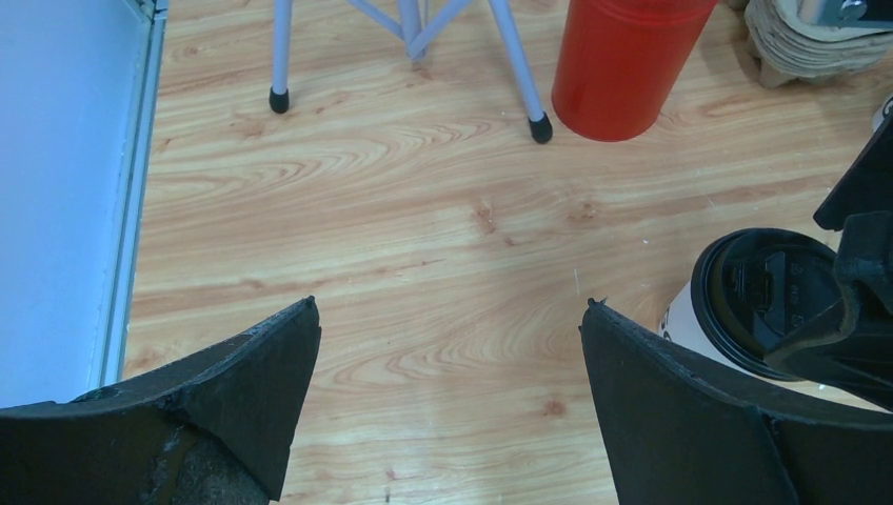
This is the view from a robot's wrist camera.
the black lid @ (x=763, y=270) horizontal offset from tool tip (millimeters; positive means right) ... 174
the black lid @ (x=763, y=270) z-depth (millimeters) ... 252
